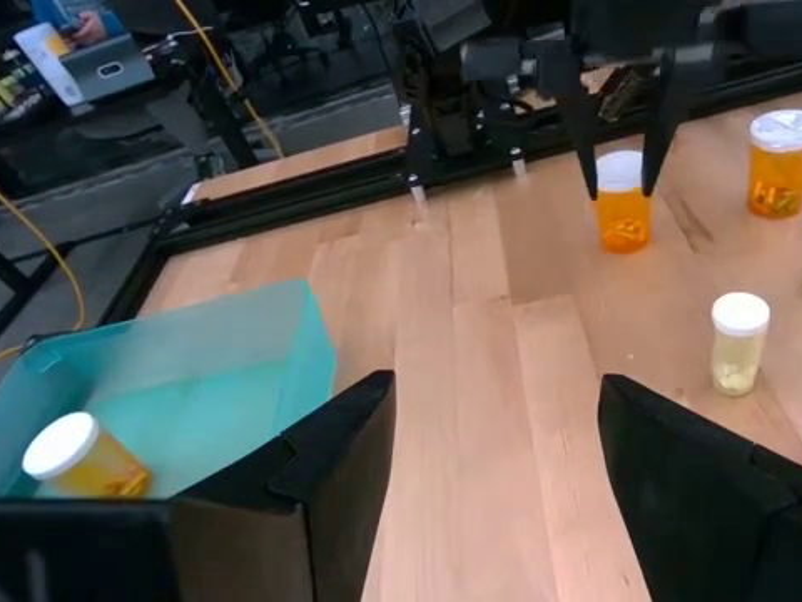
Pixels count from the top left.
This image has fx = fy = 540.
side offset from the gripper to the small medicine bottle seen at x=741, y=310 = 0.141 metres to the right.
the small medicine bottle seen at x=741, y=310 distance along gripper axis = 0.168 metres.
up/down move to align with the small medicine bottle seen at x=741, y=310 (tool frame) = 0.042 metres down.
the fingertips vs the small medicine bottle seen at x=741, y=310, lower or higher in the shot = Lower.
